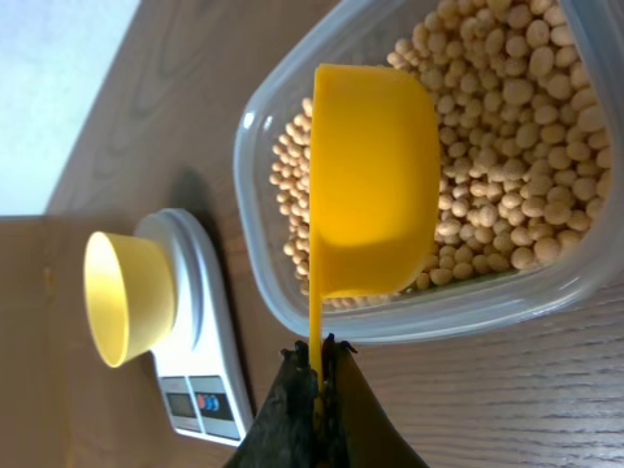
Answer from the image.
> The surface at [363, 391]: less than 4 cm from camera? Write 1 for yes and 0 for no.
0
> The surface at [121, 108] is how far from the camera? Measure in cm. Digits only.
55.0
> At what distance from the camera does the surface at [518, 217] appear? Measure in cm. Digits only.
13.8
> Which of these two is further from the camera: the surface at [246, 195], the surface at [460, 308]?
surface at [246, 195]
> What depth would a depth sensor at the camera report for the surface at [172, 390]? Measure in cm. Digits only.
43.1
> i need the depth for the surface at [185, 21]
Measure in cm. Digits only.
39.9
